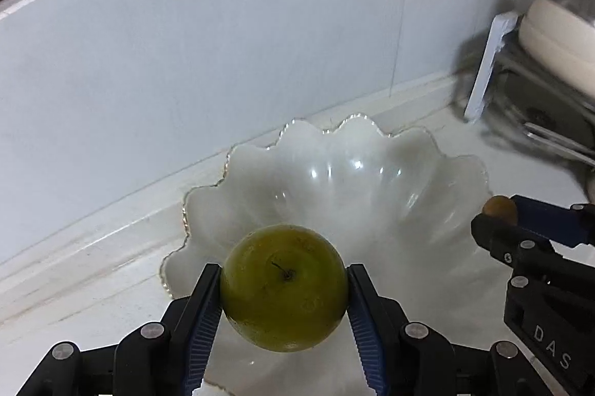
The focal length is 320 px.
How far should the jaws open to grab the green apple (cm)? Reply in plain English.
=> The green apple: about 4.3 centimetres.
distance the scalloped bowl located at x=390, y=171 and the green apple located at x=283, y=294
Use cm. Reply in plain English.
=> It comes to 23.3 centimetres.
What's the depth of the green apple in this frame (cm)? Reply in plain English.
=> 9.4 centimetres.
